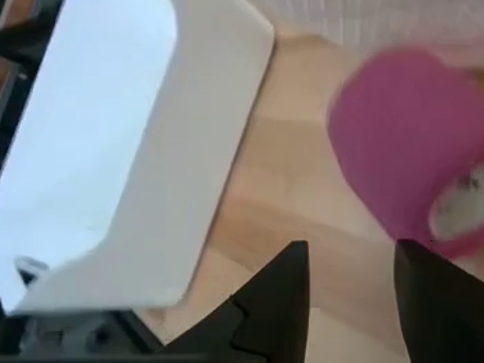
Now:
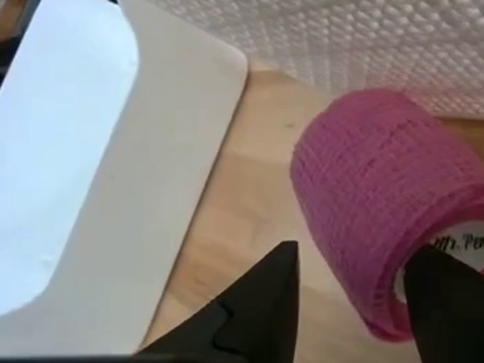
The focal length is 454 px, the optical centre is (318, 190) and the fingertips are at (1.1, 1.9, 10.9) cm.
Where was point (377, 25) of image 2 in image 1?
out of view
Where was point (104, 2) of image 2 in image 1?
out of view
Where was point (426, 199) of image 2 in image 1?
[452, 145]
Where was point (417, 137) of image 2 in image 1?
[442, 91]
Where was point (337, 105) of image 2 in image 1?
[368, 64]
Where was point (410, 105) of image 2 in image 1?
[435, 61]
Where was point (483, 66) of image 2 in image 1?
out of view
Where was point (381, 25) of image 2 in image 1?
out of view
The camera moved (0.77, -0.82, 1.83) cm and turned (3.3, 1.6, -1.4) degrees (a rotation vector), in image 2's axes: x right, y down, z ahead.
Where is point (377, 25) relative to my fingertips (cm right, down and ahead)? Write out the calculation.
Match in image 1: out of view, so can't triangulate
Estimated depth ≈ 9.4 cm
Right of the camera = (x − centre x) × depth ÷ focal length = (377 − 318) × 9.4 ÷ 454 = 1.2 cm
Down from the camera = (y − centre y) × depth ÷ focal length = (25 − 190) × 9.4 ÷ 454 = -3.4 cm
From the fingertips = (right, down, depth) − fingertips = (1.2, -3.4, 9.4) − (1.1, 1.9, 10.9) = (0.1, -5.3, -1.5) cm
If I closed now, would that point be between the fingertips? no
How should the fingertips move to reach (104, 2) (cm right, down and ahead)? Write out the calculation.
Match in image 1: out of view, so can't triangulate
Estimated depth ≈ 27.9 cm
Right of the camera ≈ -13.3 cm
Down from the camera ≈ -11.7 cm
From the fingertips = (right, down, depth) − fingertips = (-13.3, -11.7, 27.9) − (1.1, 1.9, 10.9) = (-14.4, -13.6, 17.0) cm
If I closed now, would that point be between the fingertips? no
